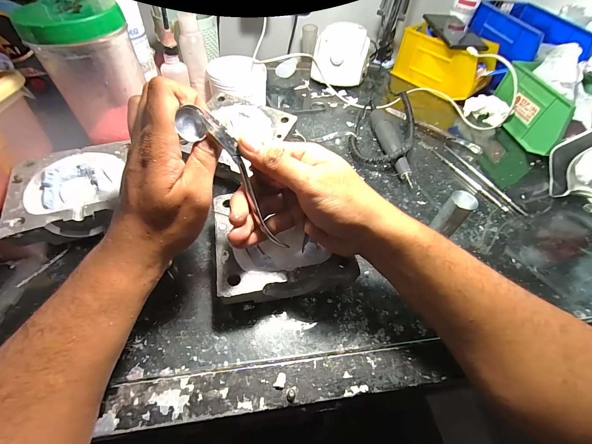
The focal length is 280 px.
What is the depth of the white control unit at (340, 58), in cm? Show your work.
Edge pixels: (340, 21), (340, 87)
Real size ~ 13.1 cm
Apparent size = 87 - 21 = 66 px
Distance = focal length * real size / apparent size = 280 * 13.1 / 66 = 55.6 cm
